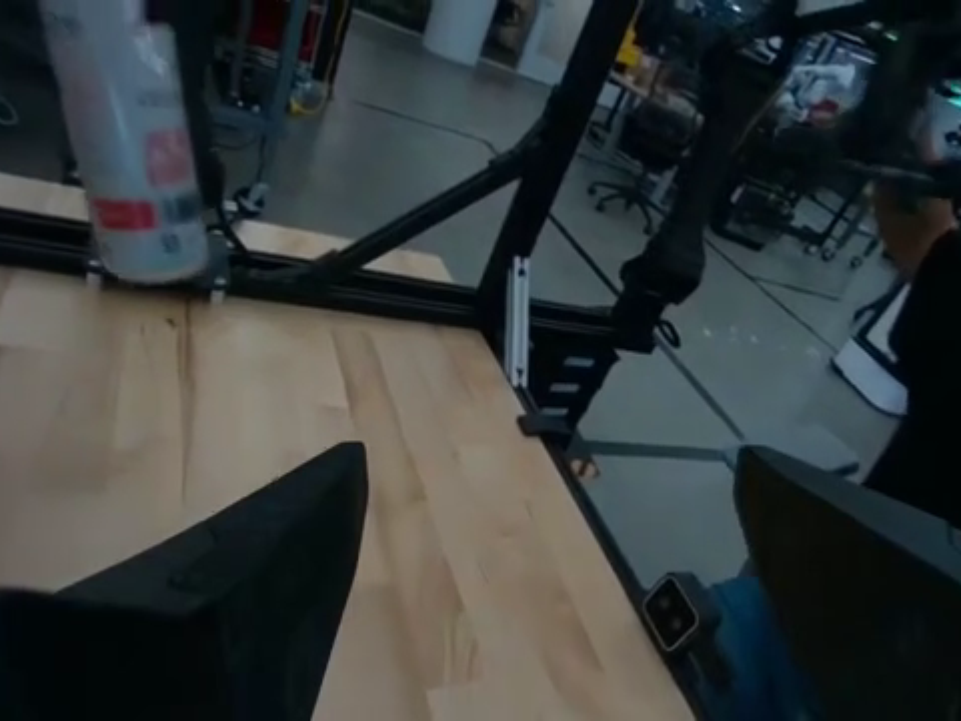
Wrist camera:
camera range to the white can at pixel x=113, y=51:
31.7 centimeters
L/R of the white can w.r.t. gripper:
left
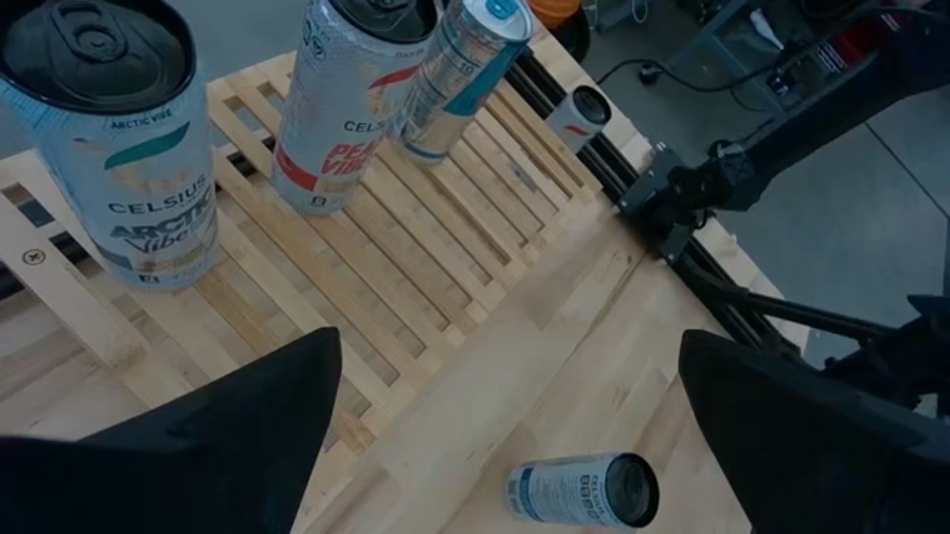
camera range to the lid at pixel x=97, y=54:
14.7 centimeters
L/R of the lid at pixel x=97, y=54 w.r.t. gripper:
left
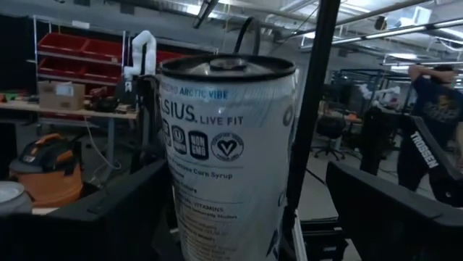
camera range to the white can at pixel x=227, y=93:
7.7 centimeters
L/R of the white can at pixel x=227, y=93 w.r.t. gripper:
left
